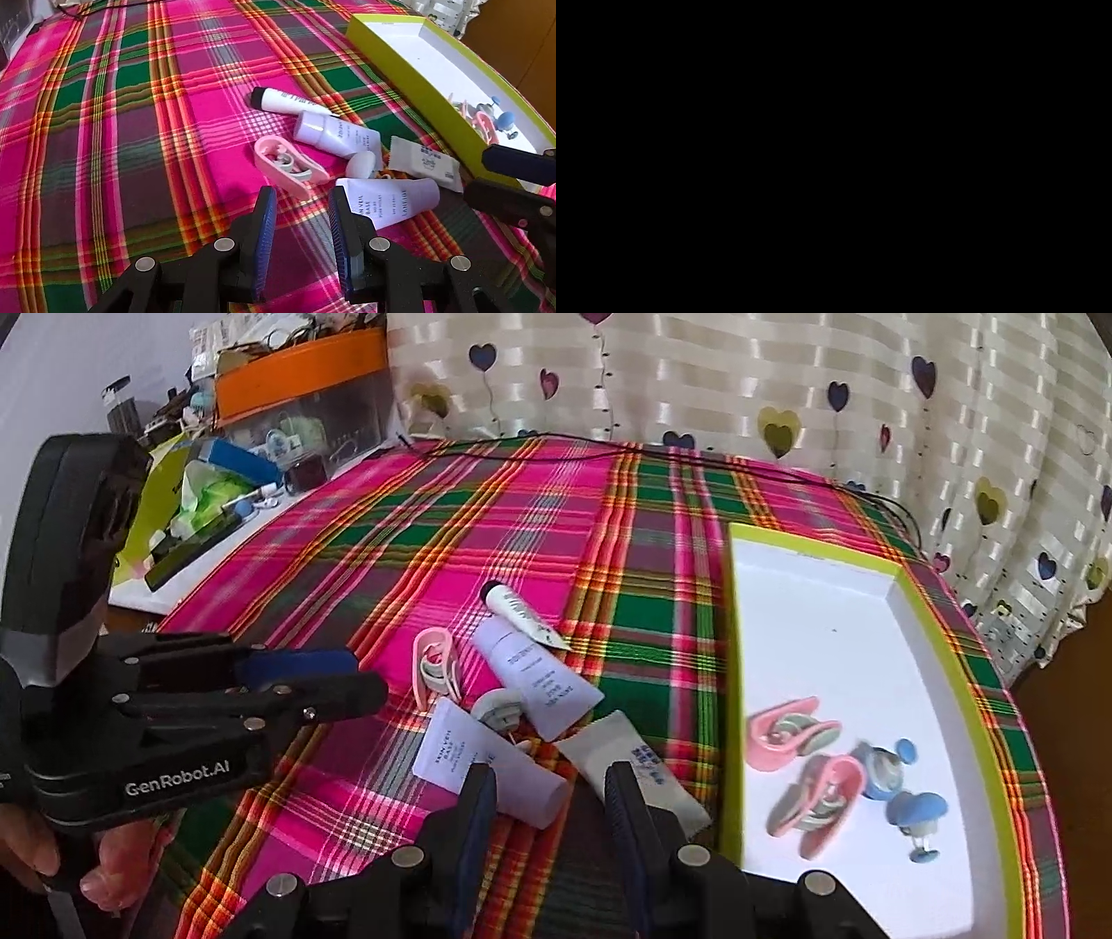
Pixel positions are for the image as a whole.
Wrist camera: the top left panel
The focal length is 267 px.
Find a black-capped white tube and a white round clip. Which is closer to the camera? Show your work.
Black-capped white tube: pixel (283, 100), depth ≈ 20.2 cm
White round clip: pixel (362, 164), depth ≈ 16.5 cm
Depths: 16.5 < 20.2
Closer: white round clip
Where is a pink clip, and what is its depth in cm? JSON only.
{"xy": [288, 165], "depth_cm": 16.5}
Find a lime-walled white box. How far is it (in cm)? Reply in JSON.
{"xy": [410, 78], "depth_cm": 24.4}
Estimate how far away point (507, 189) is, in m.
0.104
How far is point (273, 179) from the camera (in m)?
0.167
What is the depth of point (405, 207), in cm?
15.1
